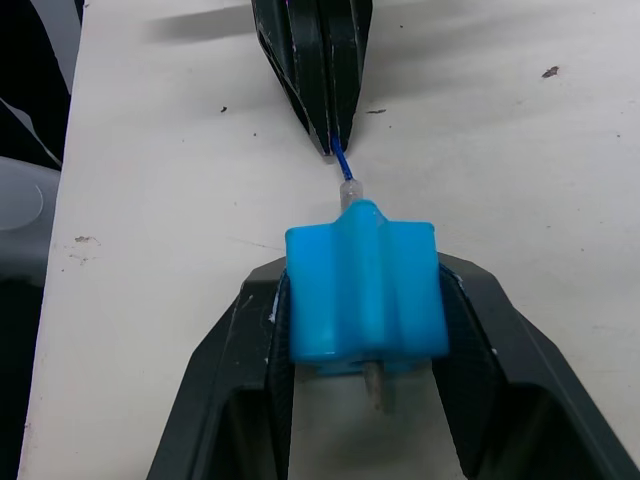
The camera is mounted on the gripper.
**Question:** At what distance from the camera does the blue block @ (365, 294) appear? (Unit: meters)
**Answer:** About 0.071 m

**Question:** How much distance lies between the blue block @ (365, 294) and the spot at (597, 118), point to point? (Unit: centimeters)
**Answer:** About 10.8 cm

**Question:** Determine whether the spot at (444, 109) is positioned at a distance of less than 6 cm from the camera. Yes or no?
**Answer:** No

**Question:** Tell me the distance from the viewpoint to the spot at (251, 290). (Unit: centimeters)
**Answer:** About 7.3 cm

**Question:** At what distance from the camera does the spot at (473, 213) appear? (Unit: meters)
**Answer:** About 0.110 m

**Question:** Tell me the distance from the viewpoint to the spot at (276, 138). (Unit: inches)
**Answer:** About 5.0 in

